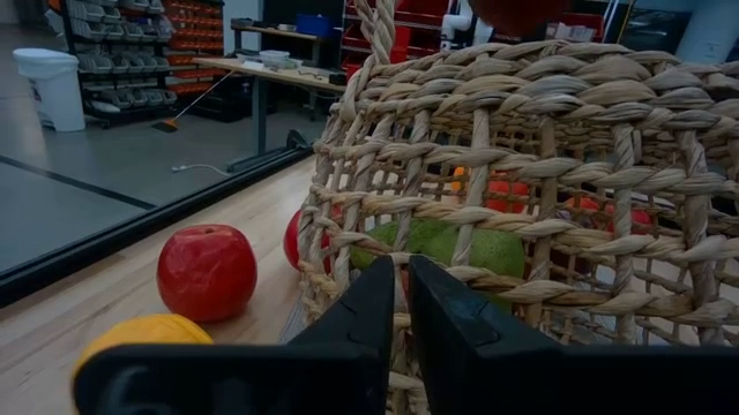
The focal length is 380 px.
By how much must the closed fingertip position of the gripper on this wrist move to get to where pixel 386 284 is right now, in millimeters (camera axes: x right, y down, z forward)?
(-7, -2, -25)

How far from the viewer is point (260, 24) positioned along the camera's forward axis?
375.0 centimetres

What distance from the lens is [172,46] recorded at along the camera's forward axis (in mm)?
3506

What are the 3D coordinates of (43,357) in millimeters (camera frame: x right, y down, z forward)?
(-236, 105, 265)

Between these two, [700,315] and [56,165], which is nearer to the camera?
[700,315]

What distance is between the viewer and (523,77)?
0.115 m

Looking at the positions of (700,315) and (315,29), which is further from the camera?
(315,29)

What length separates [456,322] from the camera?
6.8cm

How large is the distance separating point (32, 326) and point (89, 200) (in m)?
2.194

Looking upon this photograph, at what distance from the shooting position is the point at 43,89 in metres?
2.697

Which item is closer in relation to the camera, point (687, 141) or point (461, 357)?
point (461, 357)

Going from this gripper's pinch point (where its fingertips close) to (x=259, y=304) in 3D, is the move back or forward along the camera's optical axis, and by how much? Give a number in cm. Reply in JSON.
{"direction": "forward", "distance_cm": 24.3}

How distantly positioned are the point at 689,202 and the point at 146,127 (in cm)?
398.8

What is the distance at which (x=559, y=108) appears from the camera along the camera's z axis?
107 mm

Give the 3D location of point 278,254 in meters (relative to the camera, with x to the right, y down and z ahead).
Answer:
(-0.110, 0.050, 0.438)

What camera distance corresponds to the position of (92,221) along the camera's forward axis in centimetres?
184.3

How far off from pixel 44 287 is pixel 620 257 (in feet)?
1.405

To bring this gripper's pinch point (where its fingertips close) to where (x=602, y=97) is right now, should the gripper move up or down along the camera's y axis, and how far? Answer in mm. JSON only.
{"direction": "up", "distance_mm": 51}

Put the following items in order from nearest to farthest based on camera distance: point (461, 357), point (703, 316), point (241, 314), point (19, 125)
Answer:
point (461, 357) → point (703, 316) → point (241, 314) → point (19, 125)

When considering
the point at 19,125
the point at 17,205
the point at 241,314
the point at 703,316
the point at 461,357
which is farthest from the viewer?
the point at 19,125

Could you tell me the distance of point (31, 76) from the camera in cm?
262.1

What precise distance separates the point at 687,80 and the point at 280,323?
319mm

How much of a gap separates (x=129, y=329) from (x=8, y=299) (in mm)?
187

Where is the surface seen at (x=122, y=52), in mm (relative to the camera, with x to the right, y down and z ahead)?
(-2138, -1361, 3166)

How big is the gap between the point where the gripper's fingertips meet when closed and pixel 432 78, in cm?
6.9

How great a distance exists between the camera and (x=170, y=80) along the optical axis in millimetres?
3559

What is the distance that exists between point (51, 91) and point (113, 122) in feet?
1.670
